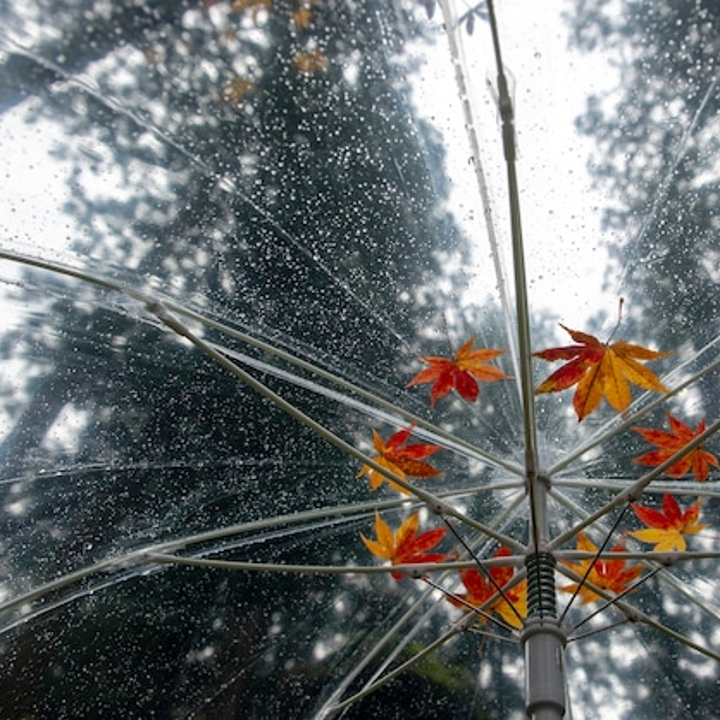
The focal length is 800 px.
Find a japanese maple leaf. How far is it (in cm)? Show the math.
Position in the image: (600, 372)
Edge pixels: (534, 353), (657, 376)
Apparent span = √((657 − 534)² + (376 − 353)²) = 125 px
Real span ≈ 6.5 cm
Distance from the camera = focal length × real span / apparent span = 800 × 6.5 / 125 = 41.6 cm
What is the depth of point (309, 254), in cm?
43.3
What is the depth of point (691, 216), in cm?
41.6
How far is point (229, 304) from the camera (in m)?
0.436
